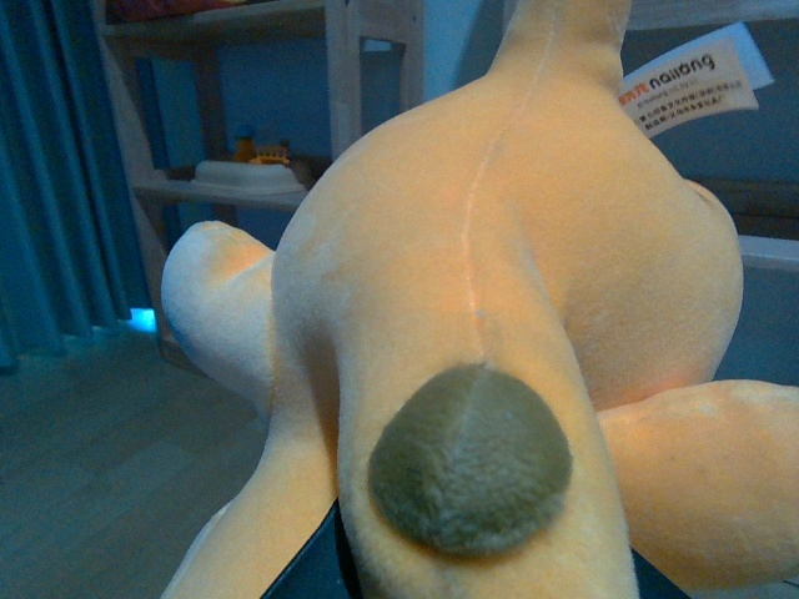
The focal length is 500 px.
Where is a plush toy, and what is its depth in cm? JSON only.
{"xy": [499, 250], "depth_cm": 8.3}
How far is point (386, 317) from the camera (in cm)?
7.4
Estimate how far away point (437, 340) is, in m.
0.068
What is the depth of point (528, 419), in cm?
6.4
